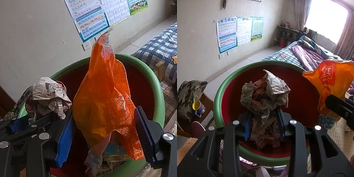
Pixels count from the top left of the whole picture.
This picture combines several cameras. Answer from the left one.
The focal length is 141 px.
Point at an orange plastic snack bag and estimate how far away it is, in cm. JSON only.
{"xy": [105, 99], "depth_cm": 10.4}
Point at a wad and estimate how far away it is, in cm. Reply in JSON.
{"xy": [50, 97], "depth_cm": 16.6}
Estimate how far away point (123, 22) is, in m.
1.74
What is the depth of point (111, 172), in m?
0.12
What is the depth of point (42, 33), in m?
1.20
